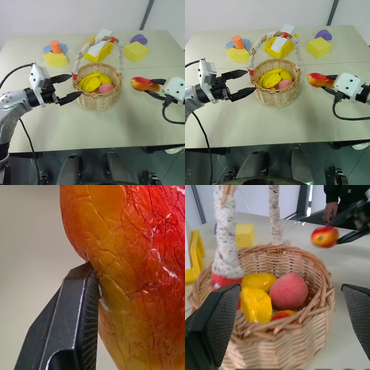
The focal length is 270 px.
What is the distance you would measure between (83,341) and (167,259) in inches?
1.34

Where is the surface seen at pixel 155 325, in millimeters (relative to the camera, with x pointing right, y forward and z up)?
(19, 81, -15)

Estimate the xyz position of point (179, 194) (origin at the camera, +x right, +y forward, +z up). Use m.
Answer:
(0.027, 0.079, 0.026)

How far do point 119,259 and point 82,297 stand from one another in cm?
1.7

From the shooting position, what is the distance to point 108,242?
0.254 feet

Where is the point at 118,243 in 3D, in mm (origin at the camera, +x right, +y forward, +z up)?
(8, 76, 10)

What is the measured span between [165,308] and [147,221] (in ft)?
0.087

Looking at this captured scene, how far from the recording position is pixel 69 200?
8.2cm

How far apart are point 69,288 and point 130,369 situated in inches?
1.48

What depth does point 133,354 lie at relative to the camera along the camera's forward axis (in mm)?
86

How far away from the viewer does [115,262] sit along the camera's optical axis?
0.078 metres

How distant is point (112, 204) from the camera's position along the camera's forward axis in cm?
7.6

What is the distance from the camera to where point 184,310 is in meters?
0.080

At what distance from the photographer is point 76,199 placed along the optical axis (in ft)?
0.263

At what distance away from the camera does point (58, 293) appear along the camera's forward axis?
0.073m

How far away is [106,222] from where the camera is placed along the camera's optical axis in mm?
77

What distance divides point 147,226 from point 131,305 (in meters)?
0.024
